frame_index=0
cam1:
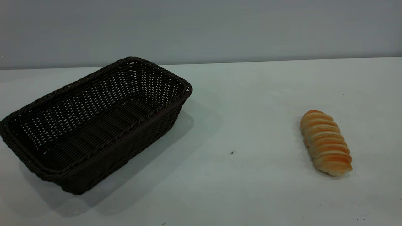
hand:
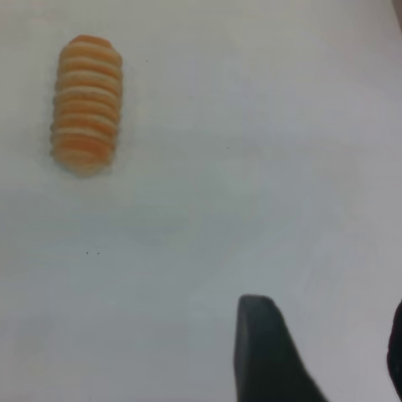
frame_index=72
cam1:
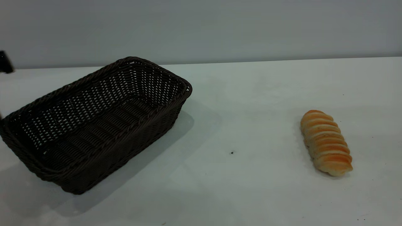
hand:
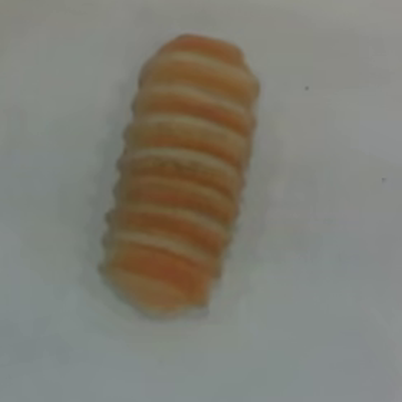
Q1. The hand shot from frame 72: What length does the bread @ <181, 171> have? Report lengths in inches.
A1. 5.9

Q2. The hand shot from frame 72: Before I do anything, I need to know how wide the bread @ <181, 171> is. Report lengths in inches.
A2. 2.5

